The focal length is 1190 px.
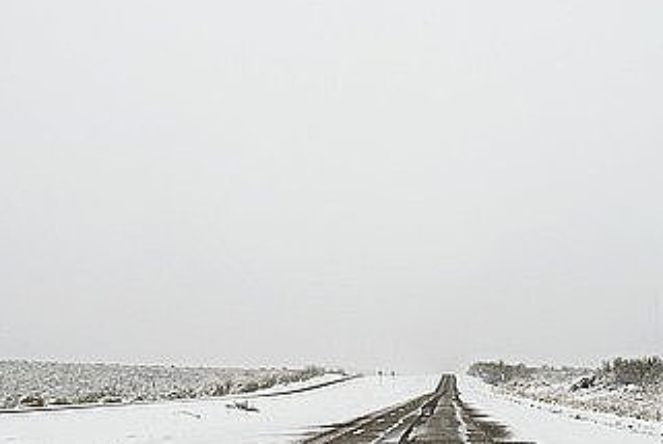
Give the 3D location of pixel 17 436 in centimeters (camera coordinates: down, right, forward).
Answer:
(553, -807, 3091)

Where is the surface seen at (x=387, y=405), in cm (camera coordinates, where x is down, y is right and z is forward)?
(990, 301, 6406)

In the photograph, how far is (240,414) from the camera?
5108 centimetres

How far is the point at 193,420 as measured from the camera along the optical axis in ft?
145

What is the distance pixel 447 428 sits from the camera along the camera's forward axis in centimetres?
3780

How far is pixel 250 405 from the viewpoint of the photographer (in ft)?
190

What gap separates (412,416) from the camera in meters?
48.2

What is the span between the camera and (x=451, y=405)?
60623mm

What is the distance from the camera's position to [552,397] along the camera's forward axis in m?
77.9

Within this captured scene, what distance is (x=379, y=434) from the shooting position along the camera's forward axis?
1370 inches

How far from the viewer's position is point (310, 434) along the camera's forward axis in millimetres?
35988

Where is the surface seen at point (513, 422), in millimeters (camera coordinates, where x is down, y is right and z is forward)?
(7084, 6428, 41952)
